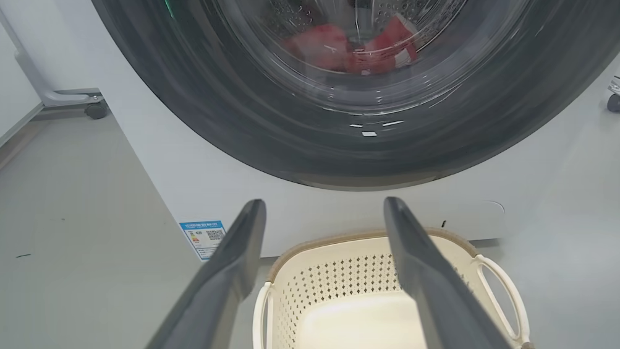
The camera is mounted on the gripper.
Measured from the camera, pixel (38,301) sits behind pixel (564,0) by 163 mm.
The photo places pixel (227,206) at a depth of 411 mm.
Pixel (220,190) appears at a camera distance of 387 mm.
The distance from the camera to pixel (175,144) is 333 mm.
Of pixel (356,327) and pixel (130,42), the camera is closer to pixel (130,42).
